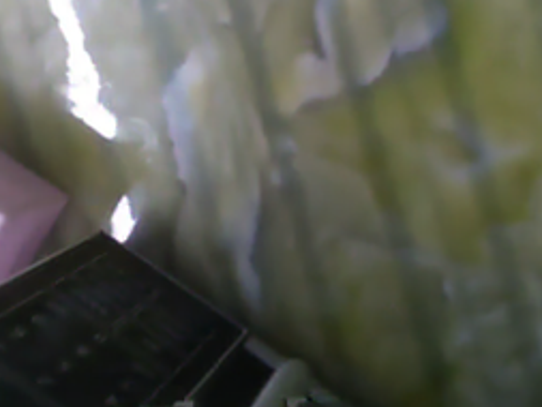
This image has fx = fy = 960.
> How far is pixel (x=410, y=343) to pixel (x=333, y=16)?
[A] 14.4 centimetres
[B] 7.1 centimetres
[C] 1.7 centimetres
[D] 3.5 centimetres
[A] 14.4 centimetres
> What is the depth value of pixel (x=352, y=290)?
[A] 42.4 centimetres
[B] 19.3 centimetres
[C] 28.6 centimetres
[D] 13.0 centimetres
[A] 42.4 centimetres
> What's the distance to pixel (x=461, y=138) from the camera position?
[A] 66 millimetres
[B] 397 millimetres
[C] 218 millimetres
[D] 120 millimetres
[B] 397 millimetres
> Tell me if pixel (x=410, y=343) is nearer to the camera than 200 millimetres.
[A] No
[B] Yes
[A] No
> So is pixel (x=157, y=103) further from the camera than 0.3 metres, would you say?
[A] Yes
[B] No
[A] Yes
